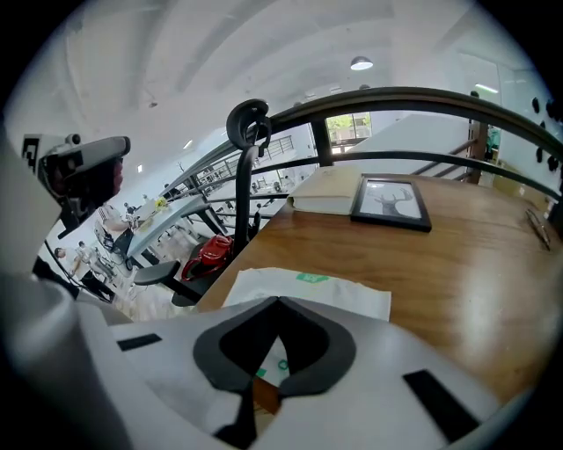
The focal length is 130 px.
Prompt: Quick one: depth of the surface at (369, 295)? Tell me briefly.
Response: About 11cm from the camera.

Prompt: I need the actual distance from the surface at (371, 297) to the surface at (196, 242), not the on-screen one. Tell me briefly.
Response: roughly 269cm

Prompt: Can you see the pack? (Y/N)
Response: Y

